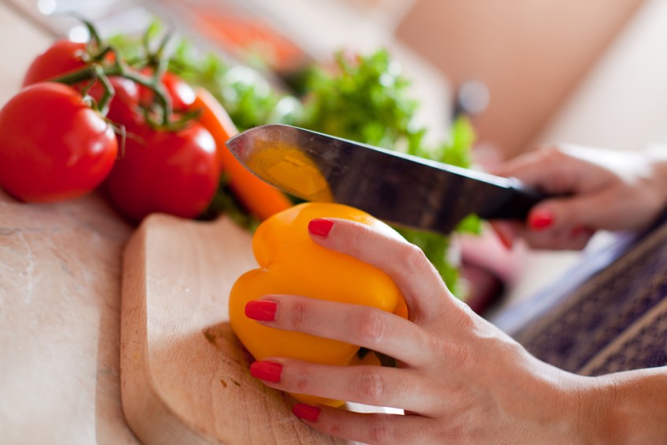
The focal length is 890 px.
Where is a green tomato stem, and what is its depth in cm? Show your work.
Pixel: (108, 87)
Opposite edges: (53, 79), (169, 99)
Apparent size = √((169 − 53)² + (99 − 79)²) = 118 px
Physical size ≈ 6.7 cm
Depth = focal length × physical size ÷ apparent size = 890 × 6.7 ÷ 118 = 50.5 cm
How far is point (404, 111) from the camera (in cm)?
66.7
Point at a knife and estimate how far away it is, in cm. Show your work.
Pixel: (378, 178)
Opposite edges: (229, 147), (529, 209)
Apparent size = √((529 − 229)² + (209 − 147)²) = 306 px
Physical size ≈ 17.6 cm
Depth = focal length × physical size ÷ apparent size = 890 × 17.6 ÷ 306 = 51.2 cm
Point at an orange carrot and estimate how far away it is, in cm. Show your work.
Pixel: (232, 166)
Opposite edges: (195, 89), (270, 215)
Apparent size = √((270 − 195)² + (215 − 89)²) = 147 px
Physical size ≈ 9.8 cm
Depth = focal length × physical size ÷ apparent size = 890 × 9.8 ÷ 147 = 59.3 cm
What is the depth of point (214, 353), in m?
0.424
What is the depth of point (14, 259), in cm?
42.7
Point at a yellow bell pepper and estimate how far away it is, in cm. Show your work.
Pixel: (307, 280)
Opposite edges: (292, 395), (330, 204)
Apparent size = √((330 − 292)² + (395 − 204)²) = 195 px
Physical size ≈ 9.1 cm
Depth = focal length × physical size ÷ apparent size = 890 × 9.1 ÷ 195 = 41.5 cm
